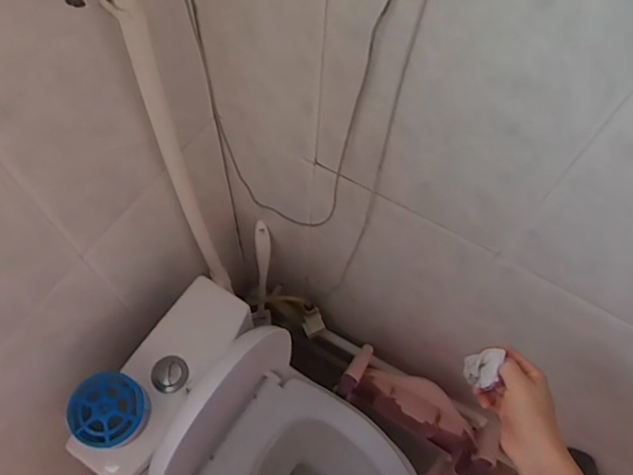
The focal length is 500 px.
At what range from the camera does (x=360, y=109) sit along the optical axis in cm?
62.5

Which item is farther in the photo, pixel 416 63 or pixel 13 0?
pixel 416 63

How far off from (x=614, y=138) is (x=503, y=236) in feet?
0.74

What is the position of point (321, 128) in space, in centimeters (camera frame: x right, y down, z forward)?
(0.7, -15.2, 69.9)

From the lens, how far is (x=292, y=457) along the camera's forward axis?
4.024 ft

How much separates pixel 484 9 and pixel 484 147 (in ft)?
0.54

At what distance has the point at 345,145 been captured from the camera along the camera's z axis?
2.250ft

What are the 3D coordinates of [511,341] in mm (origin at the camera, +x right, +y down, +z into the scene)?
(338, 179, 874)

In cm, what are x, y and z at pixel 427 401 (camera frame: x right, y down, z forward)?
(23.4, 34.4, 105.9)

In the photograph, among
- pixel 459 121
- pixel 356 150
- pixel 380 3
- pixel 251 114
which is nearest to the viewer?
pixel 380 3

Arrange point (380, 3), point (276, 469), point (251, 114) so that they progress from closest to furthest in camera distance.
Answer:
point (380, 3), point (251, 114), point (276, 469)

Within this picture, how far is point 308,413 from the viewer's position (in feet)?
3.58

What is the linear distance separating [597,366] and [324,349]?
2.637 ft

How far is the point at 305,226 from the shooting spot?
949 millimetres

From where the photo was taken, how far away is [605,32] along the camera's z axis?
40.4cm

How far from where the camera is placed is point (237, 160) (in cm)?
87.4

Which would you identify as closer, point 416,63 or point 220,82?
point 416,63

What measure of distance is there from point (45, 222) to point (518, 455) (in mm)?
580

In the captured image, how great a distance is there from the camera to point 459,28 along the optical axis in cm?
47.0

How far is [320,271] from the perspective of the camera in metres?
1.10

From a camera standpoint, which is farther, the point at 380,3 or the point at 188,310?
the point at 188,310

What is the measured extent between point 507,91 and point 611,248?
23.7 cm

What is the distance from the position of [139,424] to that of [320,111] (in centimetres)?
52.0
